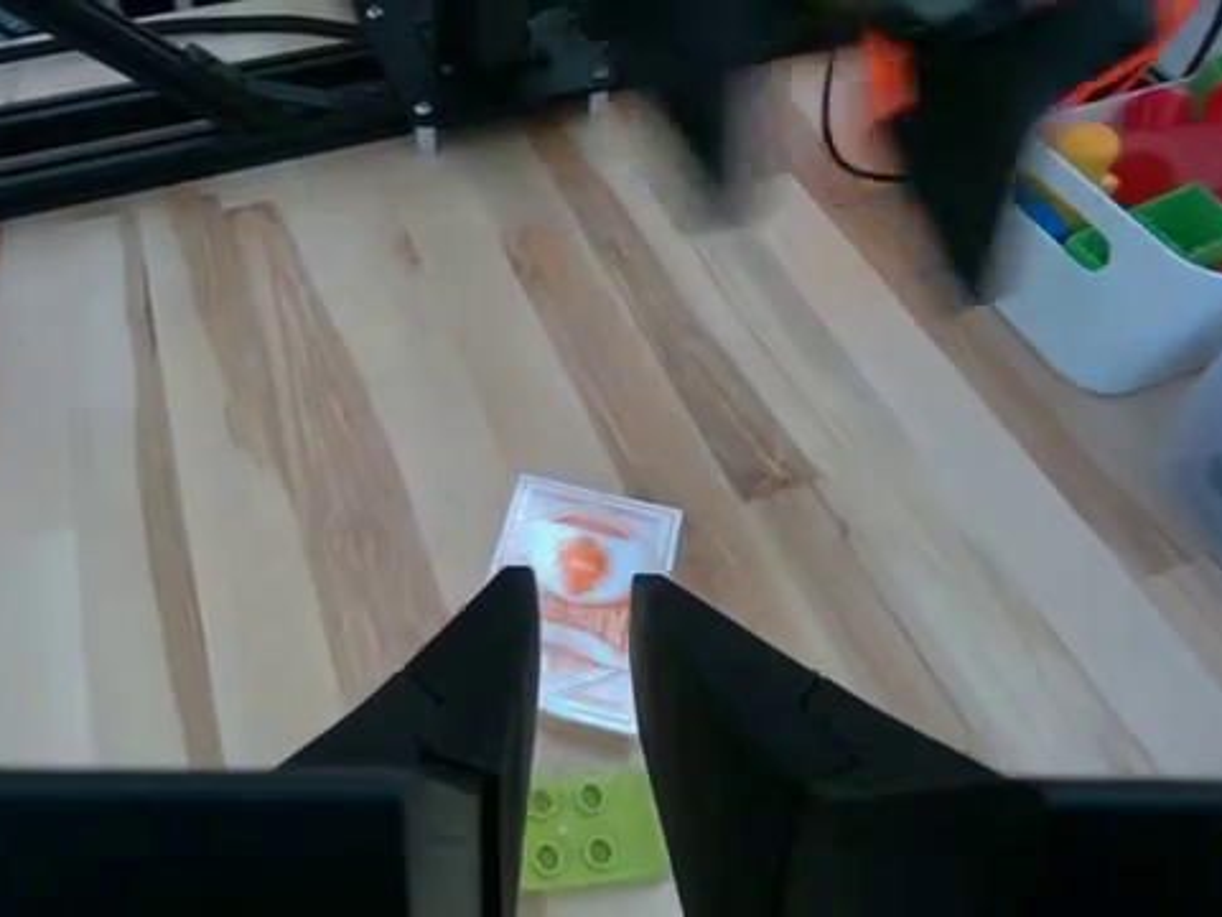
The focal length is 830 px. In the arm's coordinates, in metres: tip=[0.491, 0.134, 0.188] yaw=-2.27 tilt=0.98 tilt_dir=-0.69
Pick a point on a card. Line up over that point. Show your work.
Card: at (581, 592)
Spot straight below the gripper: (553, 856)
Offset right in the image ≈ 0.013 m
Offset up in the image ≈ 0.089 m
Image right, in the arm's axes = (cos(yaw), sin(yaw)) = (cos(-2.27), sin(-2.27)) = (-0.644, -0.765)
Image up, in the arm's axes = (-sin(yaw), cos(yaw)) = (0.765, -0.644)
Move = offset right × image right + offset up × image up = 0.013 × (-0.644, -0.765) + 0.089 × (0.765, -0.644) = (0.060, -0.067) m
Target = tip + move = (0.491, 0.134) + (0.060, -0.067) = (0.551, 0.067) m
Length of the move = √(0.060² + (-0.067)²) = 0.090 m
Lined up before moving (within 0.02 m)? 0.090 ≥ 0.02, so no
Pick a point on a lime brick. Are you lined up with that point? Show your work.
Lime brick: at (589, 834)
Spot straight below the gripper: (553, 856)
Offset right in the image ≈ 0.011 m
Offset up in the image ≈ 0.007 m
Image right, in the arm's axes = (cos(yaw), sin(yaw)) = (cos(-2.27), sin(-2.27)) = (-0.644, -0.765)
Image up, in the arm's axes = (-sin(yaw), cos(yaw)) = (0.765, -0.644)
Move = offset right × image right + offset up × image up = 0.011 × (-0.644, -0.765) + 0.007 × (0.765, -0.644) = (-0.002, -0.013) m
Target = tip + move = (0.491, 0.134) + (-0.002, -0.013) = (0.489, 0.121) m
Length of the move = √((-0.002)² + (-0.013)²) = 0.013 m
Lined up (within 0.02 m)? 0.013 < 0.02, so yes
